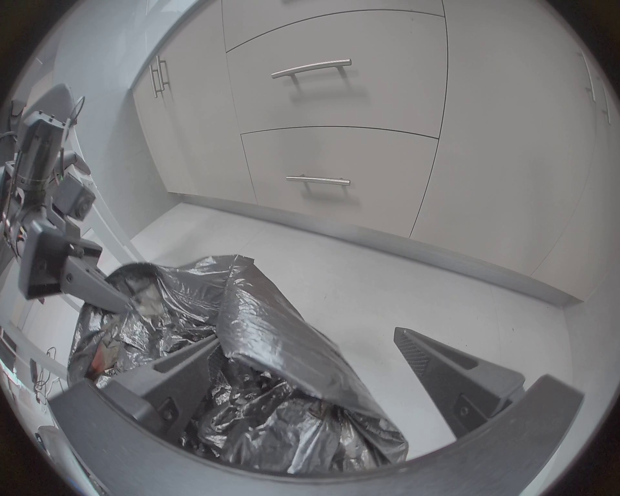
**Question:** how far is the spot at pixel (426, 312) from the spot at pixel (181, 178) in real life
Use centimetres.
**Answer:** Roughly 104.9 cm.

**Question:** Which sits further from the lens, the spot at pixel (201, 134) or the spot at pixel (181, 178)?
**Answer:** The spot at pixel (181, 178).

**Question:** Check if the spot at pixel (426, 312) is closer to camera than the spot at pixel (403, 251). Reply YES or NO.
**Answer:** YES.

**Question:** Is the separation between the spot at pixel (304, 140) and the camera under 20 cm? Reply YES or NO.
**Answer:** NO.

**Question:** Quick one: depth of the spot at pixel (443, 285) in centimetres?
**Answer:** Roughly 36.7 cm.

